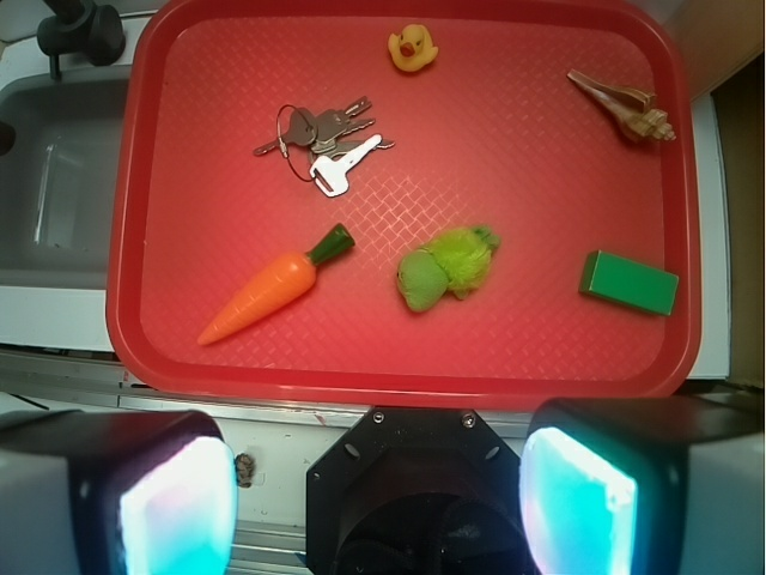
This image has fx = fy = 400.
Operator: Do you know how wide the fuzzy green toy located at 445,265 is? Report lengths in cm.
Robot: Maybe 4.2 centimetres.
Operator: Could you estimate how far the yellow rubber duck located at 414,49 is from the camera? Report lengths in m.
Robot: 0.266 metres or so.
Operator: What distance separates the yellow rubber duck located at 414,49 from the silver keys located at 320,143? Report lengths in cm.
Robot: Roughly 9.1 centimetres in a straight line.
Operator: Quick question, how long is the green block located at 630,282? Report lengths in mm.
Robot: 65 millimetres end to end.
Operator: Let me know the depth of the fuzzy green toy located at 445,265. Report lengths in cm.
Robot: It's 25.5 centimetres away.
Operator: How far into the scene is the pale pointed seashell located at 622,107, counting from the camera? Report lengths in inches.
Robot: That's 10.6 inches.
